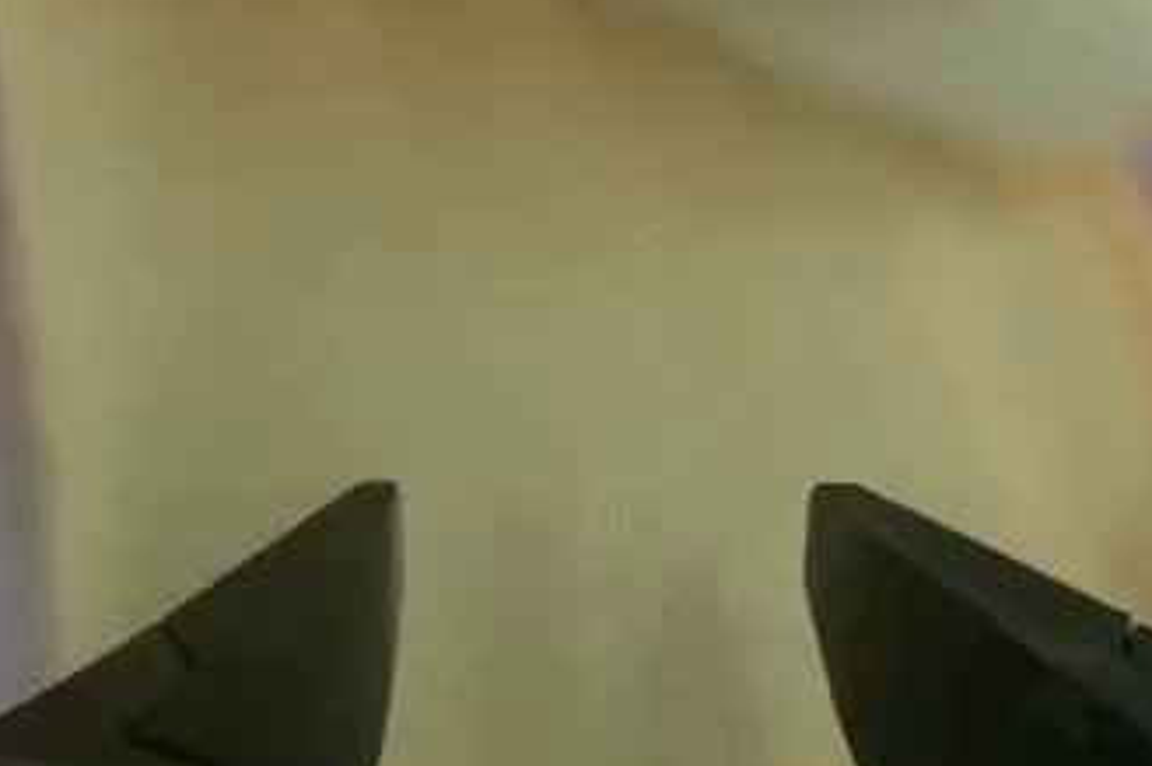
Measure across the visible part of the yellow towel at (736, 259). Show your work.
Real size ≈ 14.9 cm
Endpoints: (34, 348), (1146, 208)
Apparent size = sqrt((1146 - 34)^2 + (348 - 208)^2) = 1121 px
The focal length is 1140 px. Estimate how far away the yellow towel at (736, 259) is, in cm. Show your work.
Distance from the camera = focal length * real size / apparent size = 1140 * 14.9 / 1121 = 15.2 cm
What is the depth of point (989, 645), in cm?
7.3
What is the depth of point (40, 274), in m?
0.131
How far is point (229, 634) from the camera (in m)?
0.072
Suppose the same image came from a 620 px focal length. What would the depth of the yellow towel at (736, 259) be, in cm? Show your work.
Distance from the camera = focal length * real size / apparent size = 620 * 14.9 / 1121 = 8.2 cm
